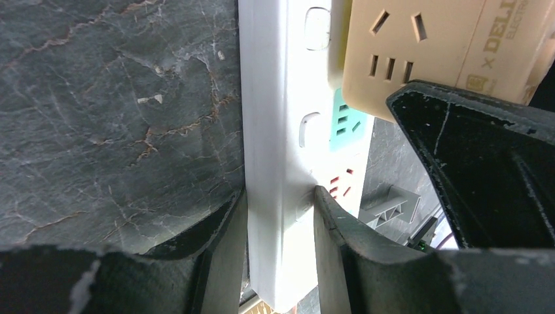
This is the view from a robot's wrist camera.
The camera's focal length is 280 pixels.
Would someone who claims the white adapter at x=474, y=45 lies left of the image centre be mistaken?
A. no B. yes
=> B
With the origin at the white adapter and x increasing to the left in the image, is the white power strip's x coordinate positive or negative?
A. positive B. negative
=> A
